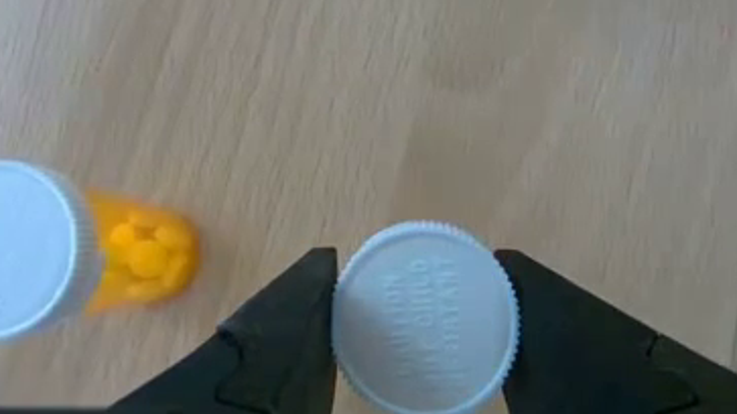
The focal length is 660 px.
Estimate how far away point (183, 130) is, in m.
0.16
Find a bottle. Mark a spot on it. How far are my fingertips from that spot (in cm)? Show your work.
Where the fingertips would meet: pixel (426, 282), depth ≈ 11.0 cm
Bottle: pixel (39, 252), depth ≈ 9.5 cm
Ahead = object depth − fingertip depth = 9.5 − 11.0 = -1.5 cm
Right of the fingertips ≈ -5.7 cm
Down from the fingertips ≈ -0.7 cm
Distance = √(ahead² + right² + down²) = √((-1.5)² + (-5.7)² + (-0.7)²) = 5.9 cm
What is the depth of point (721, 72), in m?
0.15
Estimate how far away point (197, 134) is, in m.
0.16
